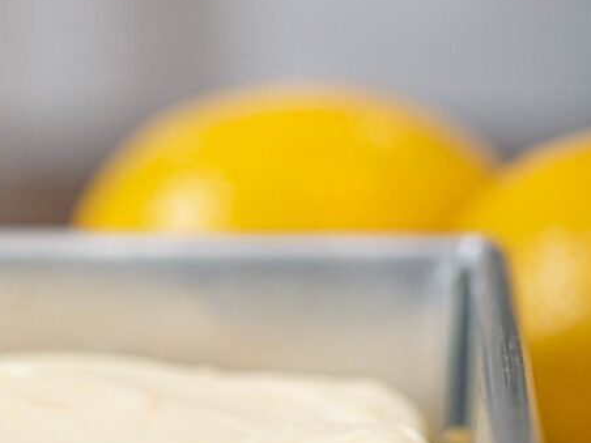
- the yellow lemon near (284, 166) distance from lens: 36.6 cm
